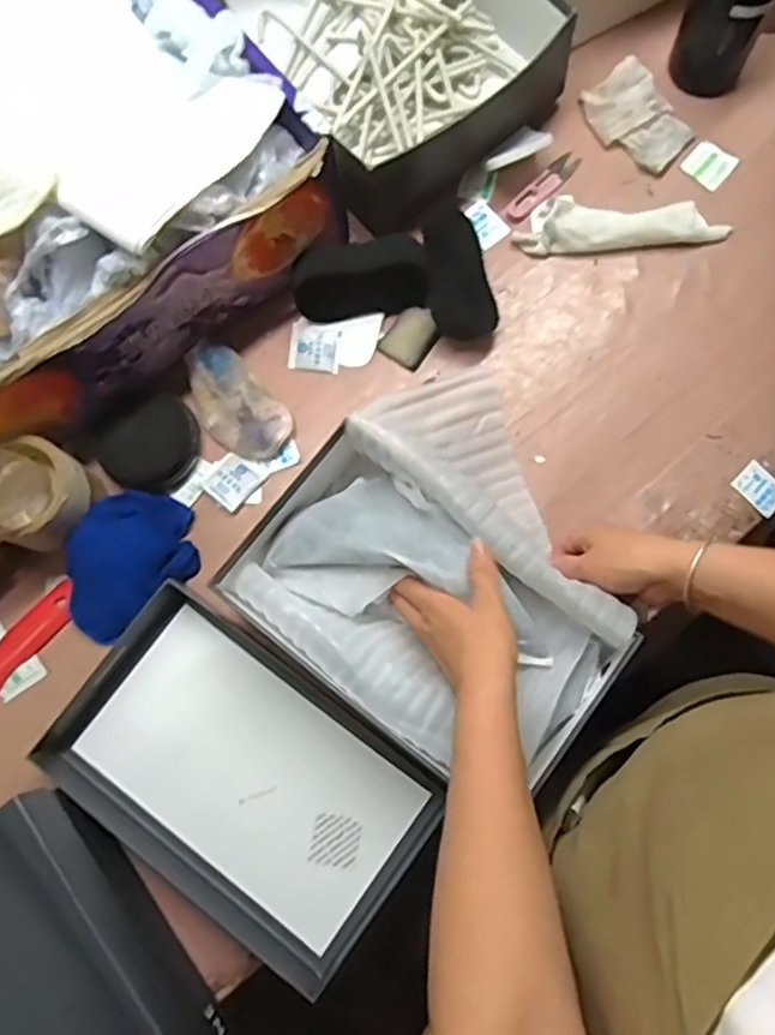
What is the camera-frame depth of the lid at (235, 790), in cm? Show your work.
Opposite edges: (96, 668), (384, 902)
Actual size parallel to the image plane ≈ 31.5 cm
Size in the image = √((384 − 96)² + (902 − 668)²) = 371 px
Focal length ≈ 700 px
Distance = focal length × actual size ÷ size in the image = 700 × 31.5 ÷ 371 = 59.4 cm
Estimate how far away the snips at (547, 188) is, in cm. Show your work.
Opposite edges: (506, 220), (576, 157)
Actual size parallel to the image plane ≈ 9.8 cm
Size in the image = √((576 − 506)² + (220 − 157)²) = 94 px
Distance = focal length × actual size ÷ size in the image = 700 × 9.8 ÷ 94 = 73.0 cm
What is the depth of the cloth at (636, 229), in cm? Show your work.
Opposite edges: (511, 236), (732, 228)
Actual size parallel to the image plane ≈ 22.3 cm
Size in the image = √((732 − 511)² + (236 − 228)²) = 221 px
Distance = focal length × actual size ÷ size in the image = 700 × 22.3 ÷ 221 = 70.6 cm
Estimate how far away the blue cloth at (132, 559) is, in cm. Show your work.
Opposite edges: (110, 495), (110, 645)
Actual size parallel to the image plane ≈ 13.5 cm
Size in the image = 645 − 495 = 150 px
Distance = focal length × actual size ÷ size in the image = 700 × 13.5 ÷ 150 = 63.0 cm
